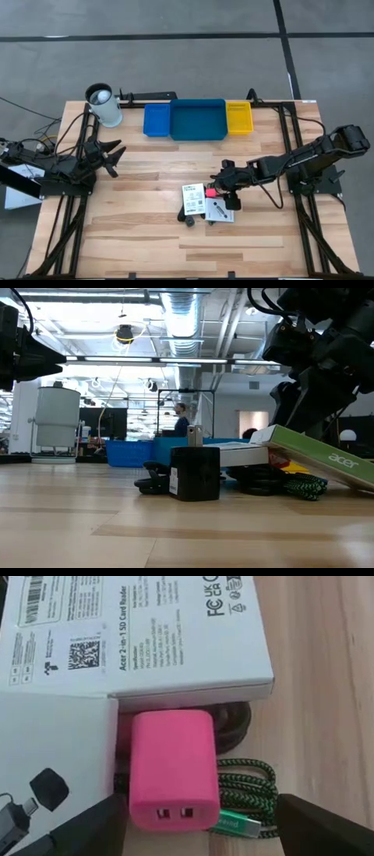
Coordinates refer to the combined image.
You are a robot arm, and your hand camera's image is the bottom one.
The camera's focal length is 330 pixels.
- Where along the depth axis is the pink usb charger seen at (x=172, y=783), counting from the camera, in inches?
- Maybe 4.5 in.
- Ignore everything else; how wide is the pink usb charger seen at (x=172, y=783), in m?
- roughly 0.032 m
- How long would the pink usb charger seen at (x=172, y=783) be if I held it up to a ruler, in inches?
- Roughly 1.9 in at its longest.
